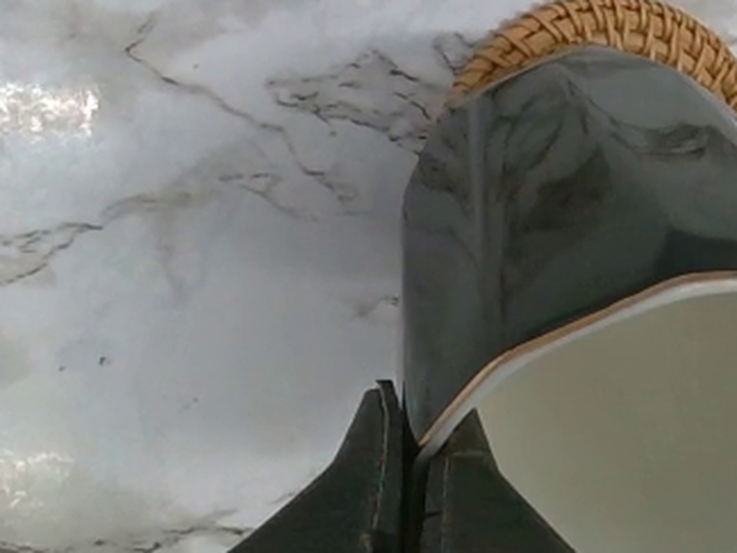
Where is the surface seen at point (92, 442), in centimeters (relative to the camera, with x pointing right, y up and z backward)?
(-6.7, -4.1, -22.4)

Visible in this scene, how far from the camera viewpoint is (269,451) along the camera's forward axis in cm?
23.5

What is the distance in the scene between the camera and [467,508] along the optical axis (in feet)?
0.305

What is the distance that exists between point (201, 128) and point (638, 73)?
0.332 feet

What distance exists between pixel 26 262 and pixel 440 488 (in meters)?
0.143

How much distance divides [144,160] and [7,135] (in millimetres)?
29

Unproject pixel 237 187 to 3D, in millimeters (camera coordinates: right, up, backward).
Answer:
(-31, 21, -217)

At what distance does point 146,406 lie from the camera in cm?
22.5

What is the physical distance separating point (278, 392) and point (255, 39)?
87 mm

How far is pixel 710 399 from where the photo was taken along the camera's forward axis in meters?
0.142

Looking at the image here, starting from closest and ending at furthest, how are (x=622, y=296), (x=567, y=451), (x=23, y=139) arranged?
(x=622, y=296)
(x=567, y=451)
(x=23, y=139)

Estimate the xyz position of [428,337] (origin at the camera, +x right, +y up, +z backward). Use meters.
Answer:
(0.009, -0.009, -0.126)

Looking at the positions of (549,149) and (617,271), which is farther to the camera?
(549,149)

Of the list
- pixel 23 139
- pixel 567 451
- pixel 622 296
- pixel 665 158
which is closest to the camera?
pixel 622 296

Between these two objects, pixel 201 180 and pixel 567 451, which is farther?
pixel 201 180

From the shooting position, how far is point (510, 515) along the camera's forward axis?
0.091 metres

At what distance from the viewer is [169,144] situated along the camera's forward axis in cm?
21.2

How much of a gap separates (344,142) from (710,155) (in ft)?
0.357

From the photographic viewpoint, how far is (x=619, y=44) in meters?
0.226

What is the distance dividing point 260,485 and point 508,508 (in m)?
0.153

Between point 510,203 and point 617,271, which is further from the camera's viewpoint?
point 510,203

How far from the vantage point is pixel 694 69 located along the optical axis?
0.759 ft

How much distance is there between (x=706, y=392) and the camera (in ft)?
0.464
